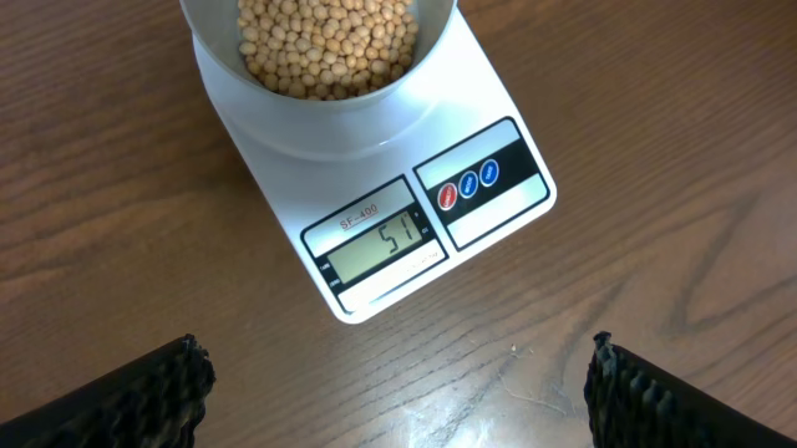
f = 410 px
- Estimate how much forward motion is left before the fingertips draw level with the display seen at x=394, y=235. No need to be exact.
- 13 centimetres
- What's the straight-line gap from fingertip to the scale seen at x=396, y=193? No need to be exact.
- 14 centimetres
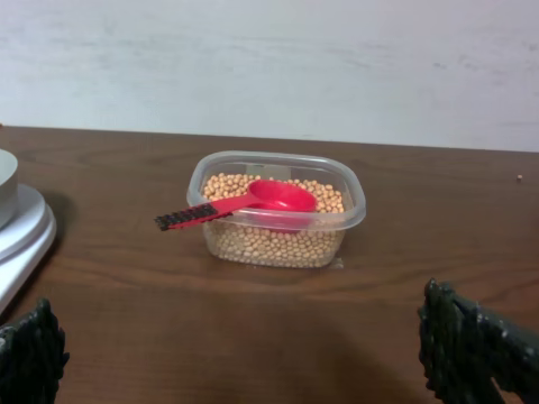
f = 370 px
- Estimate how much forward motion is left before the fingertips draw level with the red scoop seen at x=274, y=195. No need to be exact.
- 24 centimetres
